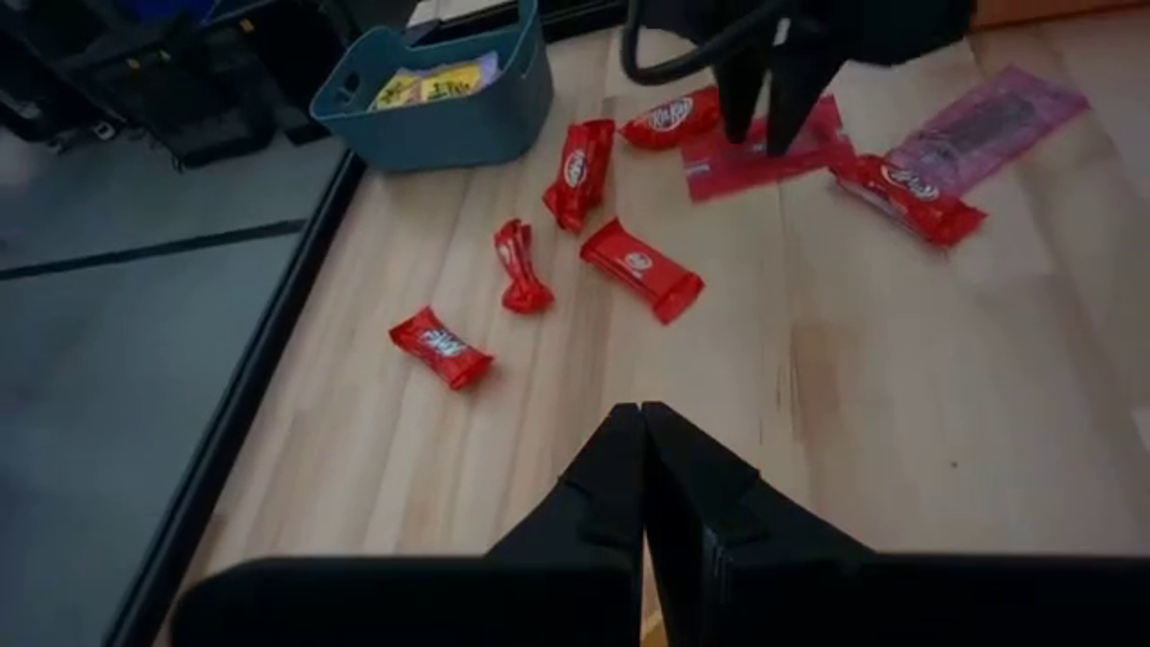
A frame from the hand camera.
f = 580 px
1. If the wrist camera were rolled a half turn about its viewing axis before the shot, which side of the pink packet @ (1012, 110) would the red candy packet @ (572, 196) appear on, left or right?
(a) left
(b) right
b
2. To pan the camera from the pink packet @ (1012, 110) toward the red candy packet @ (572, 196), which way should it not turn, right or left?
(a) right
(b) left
a
